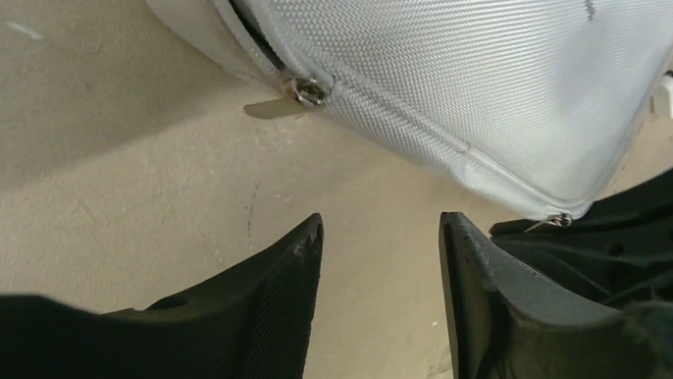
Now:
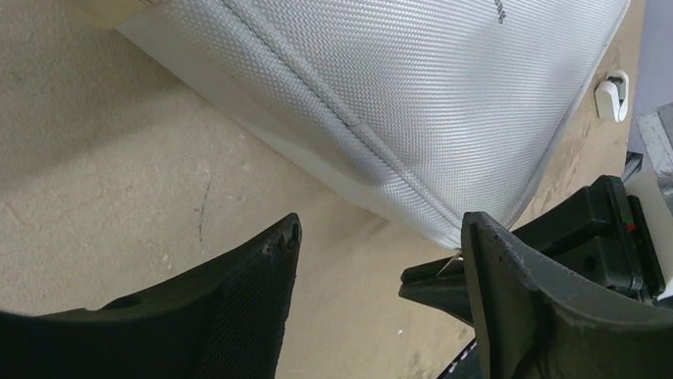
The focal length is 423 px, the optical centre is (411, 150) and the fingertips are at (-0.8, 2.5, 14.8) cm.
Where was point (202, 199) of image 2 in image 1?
[251, 198]
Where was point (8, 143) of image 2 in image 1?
[80, 147]
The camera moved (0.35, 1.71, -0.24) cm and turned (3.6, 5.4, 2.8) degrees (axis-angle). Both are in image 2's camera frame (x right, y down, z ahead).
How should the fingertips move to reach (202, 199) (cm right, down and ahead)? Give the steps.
Same point in image 1: (251, 198)
Lens distortion: small
With the camera's turn undone = (251, 198) rotated by (-3.6, -5.4, -2.8) degrees = (205, 237)
Shift in y = 237 − 199 = 38 px
Pixels from centre = 237 − 150 = 87 px
Depth = (focal length × move down − pixels from centre × move ahead) / shift = (423 × 1.71 − 87 × (-0.24)) / 38 = (723.33 − (-20.88)) / 38 = 744.21 / 38 = 19.6 cm
Right of the camera = (x − centre x) × depth / focal length = (202 − 411) × 19.6 / 423 = -9.7 cm
Down from the camera = (y − centre y) × depth / focal length = (199 − 150) × 19.6 / 423 = 2.3 cm
From the fingertips = (right, down, depth) − fingertips = (-9.7, 2.3, 19.6) − (-0.8, 2.5, 14.8) = (-8.9, -0.2, 4.8) cm
Would closing now pinch that exact spot? no
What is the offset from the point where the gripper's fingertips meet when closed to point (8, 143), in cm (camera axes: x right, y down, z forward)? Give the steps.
Same point in image 1: (80, 147)
Lens distortion: small
With the camera's turn undone = (80, 147) rotated by (-3.6, -5.4, -2.8) degrees = (10, 193)
Shift in y = 193 − 143 = 50 px
Pixels from centre = 193 − 150 = 43 px
Depth = (focal length × move down − pixels from centre × move ahead) / shift = (423 × 1.71 − 43 × (-0.24)) / 50 = (723.33 − (-10.32)) / 50 = 733.65 / 50 = 14.7 cm
Right of the camera ≈ -14.2 cm
Down from the camera ≈ -0.2 cm
From the fingertips = (right, down, depth) − fingertips = (-14.2, -0.2, 14.7) − (-0.8, 2.5, 14.8) = (-13.4, -2.7, -0.1) cm
Would closing now pinch that exact spot? no
